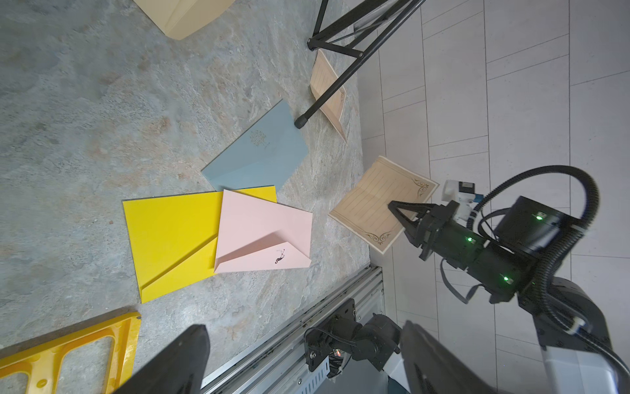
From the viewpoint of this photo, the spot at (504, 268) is 31 centimetres away.
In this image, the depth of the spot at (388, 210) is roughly 43 centimetres.
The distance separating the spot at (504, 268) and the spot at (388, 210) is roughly 19 centimetres.
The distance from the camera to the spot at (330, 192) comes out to 54 centimetres.
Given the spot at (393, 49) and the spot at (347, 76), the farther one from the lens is the spot at (393, 49).
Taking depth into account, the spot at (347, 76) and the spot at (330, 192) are 24 centimetres apart.
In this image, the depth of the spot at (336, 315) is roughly 52 centimetres.
